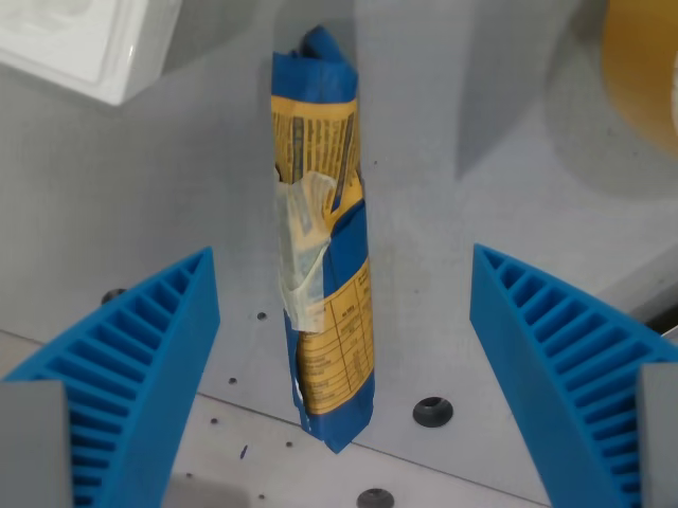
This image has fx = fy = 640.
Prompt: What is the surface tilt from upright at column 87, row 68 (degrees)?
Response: 87

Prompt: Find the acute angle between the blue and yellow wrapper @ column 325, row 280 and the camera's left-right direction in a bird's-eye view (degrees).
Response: 86

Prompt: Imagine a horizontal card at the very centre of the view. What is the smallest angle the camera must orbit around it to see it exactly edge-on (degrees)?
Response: 62

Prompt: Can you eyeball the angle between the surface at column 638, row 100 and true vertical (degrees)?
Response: 0

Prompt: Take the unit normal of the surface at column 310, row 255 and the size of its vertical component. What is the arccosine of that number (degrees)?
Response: 22

